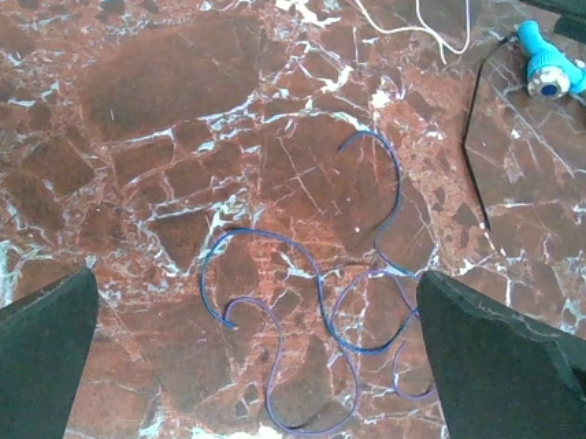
(1) what's the real distance pixel (175, 3) to pixel (97, 270)
Solution: 202 mm
(2) Report the depth value at pixel (451, 233).
Solution: 469 mm
(3) What distance separates pixel (249, 166) from pixel (548, 130)?
Solution: 361 mm
(4) Farther one, pixel (233, 365) or pixel (397, 181)?
Solution: pixel (397, 181)
(5) Which of pixel (249, 166) and pixel (548, 130) is at the greater distance from the camera?
Solution: pixel (548, 130)
(6) How much distance separates the camera from pixel (97, 270)?
Solution: 313 mm
